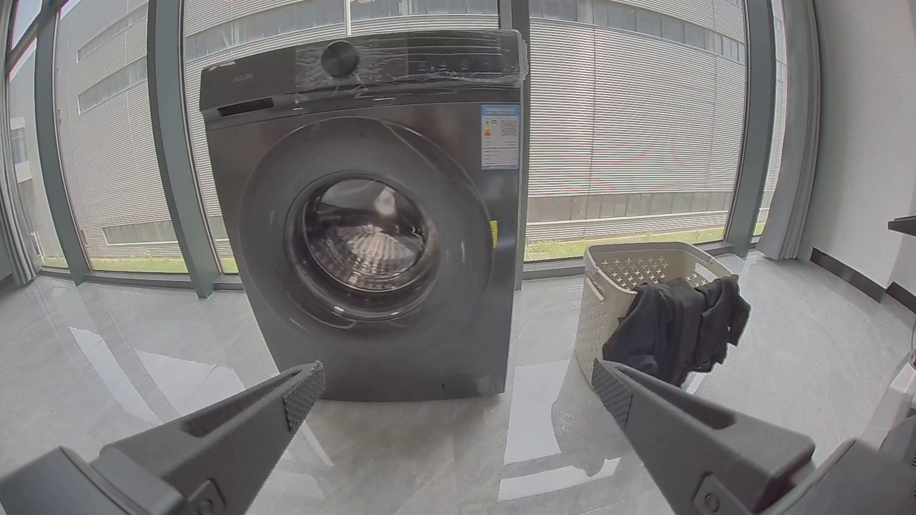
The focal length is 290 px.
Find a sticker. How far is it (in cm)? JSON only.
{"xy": [498, 117], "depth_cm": 45.8}
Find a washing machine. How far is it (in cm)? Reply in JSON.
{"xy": [365, 159], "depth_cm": 44.0}
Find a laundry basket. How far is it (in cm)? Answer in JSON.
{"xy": [616, 268], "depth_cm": 77.5}
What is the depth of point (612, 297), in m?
0.576
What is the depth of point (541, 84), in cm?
105.4
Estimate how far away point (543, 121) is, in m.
1.105
